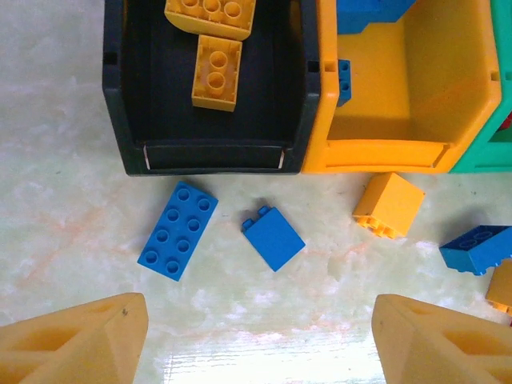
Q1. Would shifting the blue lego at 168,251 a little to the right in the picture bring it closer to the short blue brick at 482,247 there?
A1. yes

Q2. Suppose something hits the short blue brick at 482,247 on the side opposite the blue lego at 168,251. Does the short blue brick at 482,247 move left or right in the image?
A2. left

